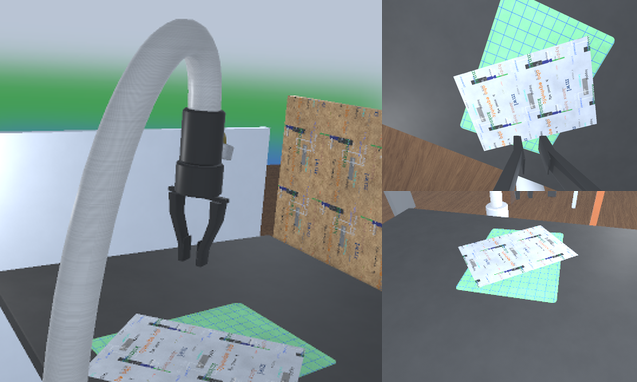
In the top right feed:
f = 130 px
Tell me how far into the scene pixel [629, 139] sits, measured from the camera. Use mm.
Its depth is about 351 millimetres.
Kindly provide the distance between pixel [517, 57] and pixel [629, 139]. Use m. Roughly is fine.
About 0.36 metres.
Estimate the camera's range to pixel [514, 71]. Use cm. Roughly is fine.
Pixel [514, 71] sits about 29 centimetres away.
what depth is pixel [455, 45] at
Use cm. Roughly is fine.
Close to 27 centimetres.
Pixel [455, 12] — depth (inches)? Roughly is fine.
10 inches from the camera.
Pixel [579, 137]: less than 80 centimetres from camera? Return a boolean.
True
